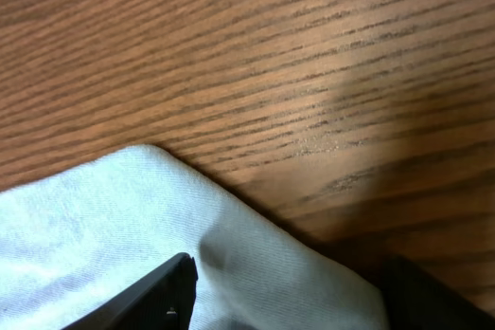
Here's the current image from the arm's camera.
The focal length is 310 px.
the corner fabric at pixel (88,226) horizontal side vs hand: Left.
the corner fabric at pixel (88,226) offset from fingertips along pointing direction: 1.2 inches.
